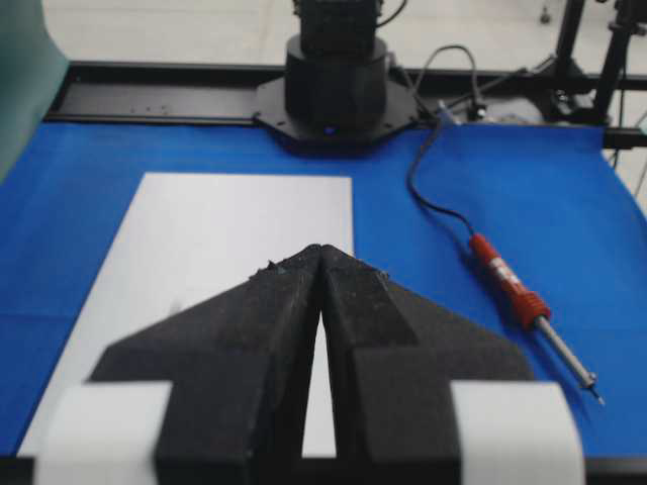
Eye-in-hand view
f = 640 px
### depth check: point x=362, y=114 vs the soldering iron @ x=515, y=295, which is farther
point x=362, y=114

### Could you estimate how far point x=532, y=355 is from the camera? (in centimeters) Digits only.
11.2

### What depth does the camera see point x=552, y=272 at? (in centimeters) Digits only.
51.7

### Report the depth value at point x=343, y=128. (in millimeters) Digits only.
677

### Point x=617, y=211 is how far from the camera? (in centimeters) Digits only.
59.0

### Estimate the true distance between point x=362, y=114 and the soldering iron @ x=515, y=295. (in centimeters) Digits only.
57.3

